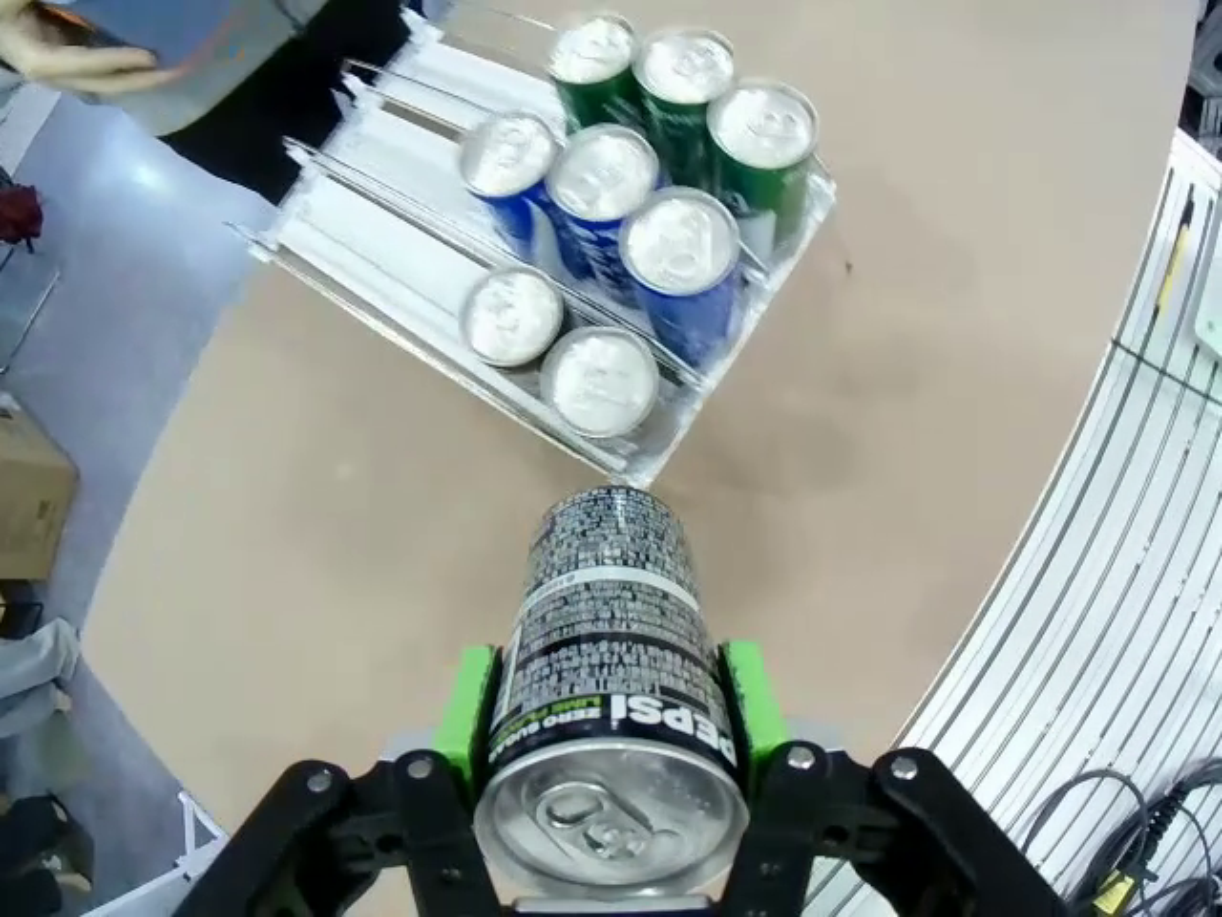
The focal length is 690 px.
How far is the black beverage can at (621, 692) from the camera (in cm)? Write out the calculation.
Real size ≈ 4.3 cm
Opposite edges: (497, 692), (724, 692)
Size in pixels = 724 − 497 = 227 px
Distance from the camera = focal length × real size / size in pixels = 690 × 4.3 / 227 = 13.1 cm
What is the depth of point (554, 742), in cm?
10.4
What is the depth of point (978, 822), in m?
0.083
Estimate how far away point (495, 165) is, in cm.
31.8
